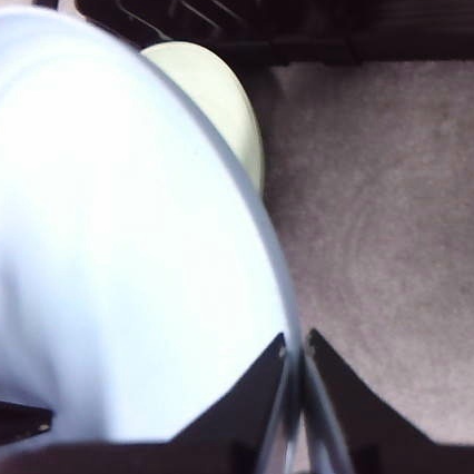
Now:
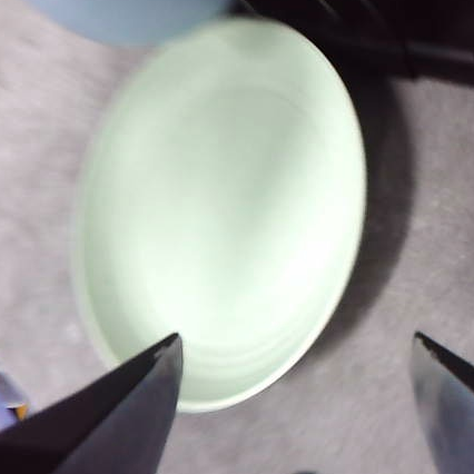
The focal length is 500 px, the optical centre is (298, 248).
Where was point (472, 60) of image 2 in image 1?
[308, 41]
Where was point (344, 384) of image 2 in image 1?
hidden
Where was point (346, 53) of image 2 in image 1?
[236, 55]
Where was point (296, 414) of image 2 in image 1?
hidden
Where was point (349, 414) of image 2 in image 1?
hidden
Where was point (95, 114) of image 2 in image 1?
hidden
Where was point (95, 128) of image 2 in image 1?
hidden
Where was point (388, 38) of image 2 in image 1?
[258, 37]
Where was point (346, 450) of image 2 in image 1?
hidden
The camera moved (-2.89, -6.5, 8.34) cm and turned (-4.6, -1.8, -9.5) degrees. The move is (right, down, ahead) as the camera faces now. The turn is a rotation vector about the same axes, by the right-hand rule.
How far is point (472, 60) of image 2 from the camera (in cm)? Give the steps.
Same point in image 1: (308, 41)
Lens distortion: small
Corrected for the turn = (308, 41) rotated by (4.6, 1.8, 9.5) degrees = (363, -2)
Disparity in x = 363 - 472 = -109 px
Pixels from centre = 363 - 298 = 65 px
Depth = (focal length · move right - pixels from centre · move ahead) / disparity = (500 · (-2.89) - 65 · 8.34) / (-109) = (-1445 - 542.1) / (-109) = -1987.1 / (-109) = 18.2 cm
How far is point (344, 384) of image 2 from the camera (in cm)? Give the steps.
Same point in image 1: hidden, so can't triangulate
Depth by eye ≈ 22.8 cm
